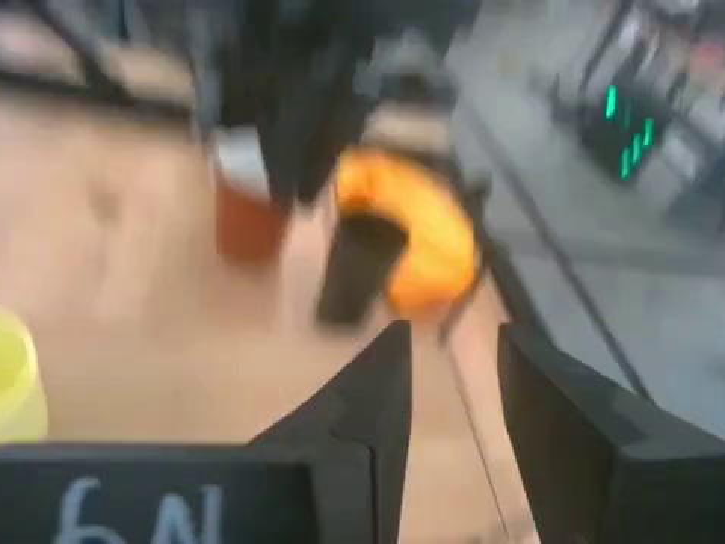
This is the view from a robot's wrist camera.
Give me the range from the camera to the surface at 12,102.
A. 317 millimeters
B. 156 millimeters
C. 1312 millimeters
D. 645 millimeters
D
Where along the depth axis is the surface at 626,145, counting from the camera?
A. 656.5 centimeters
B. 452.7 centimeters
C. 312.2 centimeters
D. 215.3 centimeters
C
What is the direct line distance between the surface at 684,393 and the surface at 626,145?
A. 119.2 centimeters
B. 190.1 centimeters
B
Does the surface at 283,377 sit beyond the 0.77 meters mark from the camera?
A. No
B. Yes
A
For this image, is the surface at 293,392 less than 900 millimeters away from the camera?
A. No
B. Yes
B
